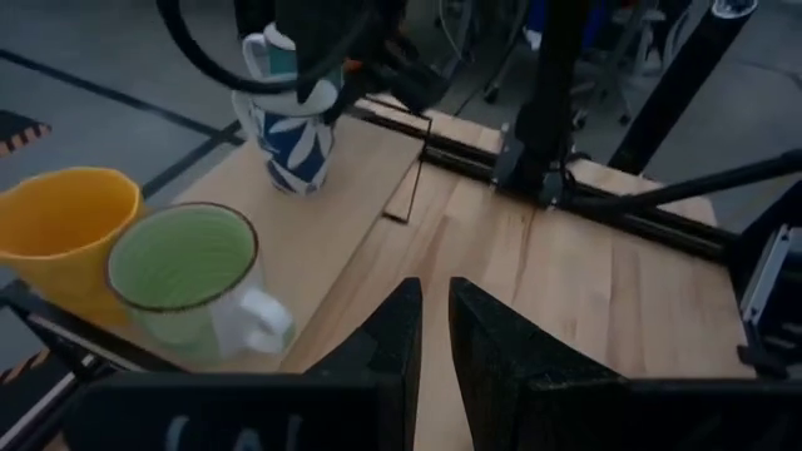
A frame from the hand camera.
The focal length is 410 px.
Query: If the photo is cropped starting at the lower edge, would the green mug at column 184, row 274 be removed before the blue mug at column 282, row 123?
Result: yes
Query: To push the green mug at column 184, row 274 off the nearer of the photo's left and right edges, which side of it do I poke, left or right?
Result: right
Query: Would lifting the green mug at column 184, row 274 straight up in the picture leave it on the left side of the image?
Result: yes
